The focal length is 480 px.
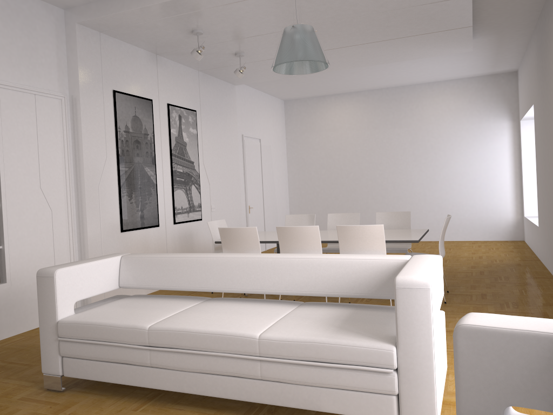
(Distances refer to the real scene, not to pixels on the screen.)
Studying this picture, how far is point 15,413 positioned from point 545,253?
22.4 ft

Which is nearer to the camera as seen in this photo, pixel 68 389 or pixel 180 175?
pixel 68 389

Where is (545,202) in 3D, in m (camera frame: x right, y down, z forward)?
(3.79, 0.08, 6.75)

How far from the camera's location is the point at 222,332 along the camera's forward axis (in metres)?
2.75

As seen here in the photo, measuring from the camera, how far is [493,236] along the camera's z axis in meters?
10.2

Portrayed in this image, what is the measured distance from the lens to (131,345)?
9.82 feet

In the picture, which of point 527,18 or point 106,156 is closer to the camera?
point 106,156

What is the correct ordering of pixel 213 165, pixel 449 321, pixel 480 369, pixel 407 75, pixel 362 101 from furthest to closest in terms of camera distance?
pixel 362 101 → pixel 407 75 → pixel 213 165 → pixel 449 321 → pixel 480 369

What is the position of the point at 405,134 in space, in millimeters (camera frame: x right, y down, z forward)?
(2899, -1409, 10778)

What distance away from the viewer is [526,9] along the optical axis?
6273mm

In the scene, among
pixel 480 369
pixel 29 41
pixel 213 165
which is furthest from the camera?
pixel 213 165

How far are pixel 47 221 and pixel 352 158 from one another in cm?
752

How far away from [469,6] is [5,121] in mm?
5200

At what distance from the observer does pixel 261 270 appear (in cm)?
334

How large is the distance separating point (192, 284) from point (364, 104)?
8.49 metres

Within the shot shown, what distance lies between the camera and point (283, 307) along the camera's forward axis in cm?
322

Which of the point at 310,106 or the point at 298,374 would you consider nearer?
the point at 298,374

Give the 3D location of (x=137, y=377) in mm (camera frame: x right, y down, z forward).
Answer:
(-868, 1131, 3001)

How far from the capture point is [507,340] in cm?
153

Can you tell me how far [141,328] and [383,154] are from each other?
8.85m

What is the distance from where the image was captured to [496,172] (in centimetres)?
1009

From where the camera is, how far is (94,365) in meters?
3.13

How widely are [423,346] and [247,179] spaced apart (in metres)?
7.59
